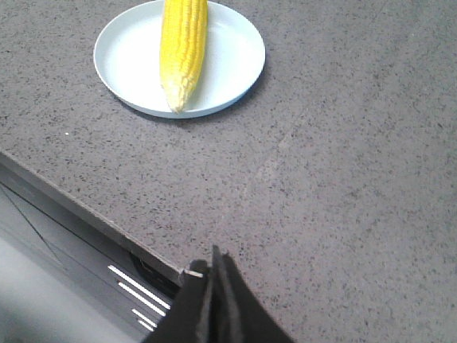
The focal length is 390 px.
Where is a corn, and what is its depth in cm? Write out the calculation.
Position in the image: (181, 49)
Endpoints: (159, 54), (204, 57)
Size in pixels = sqrt((204 - 159)^2 + (57 - 54)^2) = 45 px
Real size: about 4.6 cm
Distance from the camera = focal length * real size / size in pixels = 390 * 4.6 / 45 = 39.9 cm
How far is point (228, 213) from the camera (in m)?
0.34
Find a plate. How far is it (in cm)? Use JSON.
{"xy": [229, 64], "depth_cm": 44.1}
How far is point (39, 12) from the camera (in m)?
0.49
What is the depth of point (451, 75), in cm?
44.4
